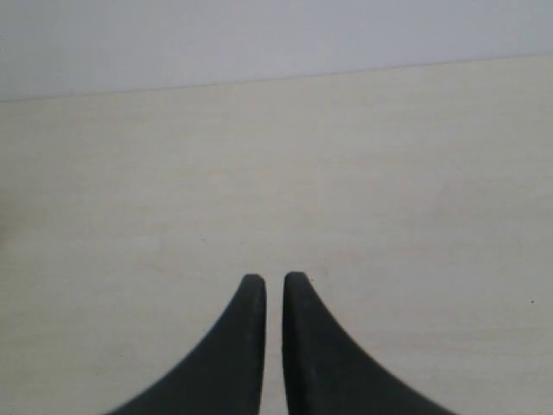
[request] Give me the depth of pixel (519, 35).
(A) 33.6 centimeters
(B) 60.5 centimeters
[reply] B
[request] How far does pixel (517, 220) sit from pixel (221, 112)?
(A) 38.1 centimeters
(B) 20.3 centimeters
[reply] A
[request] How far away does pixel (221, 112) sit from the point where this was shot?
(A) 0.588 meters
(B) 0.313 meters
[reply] A
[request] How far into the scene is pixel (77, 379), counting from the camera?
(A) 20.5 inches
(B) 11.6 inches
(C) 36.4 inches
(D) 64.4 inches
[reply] B
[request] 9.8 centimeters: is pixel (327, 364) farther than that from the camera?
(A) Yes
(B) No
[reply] B
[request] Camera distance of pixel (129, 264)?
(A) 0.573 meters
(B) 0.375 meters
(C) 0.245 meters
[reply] B
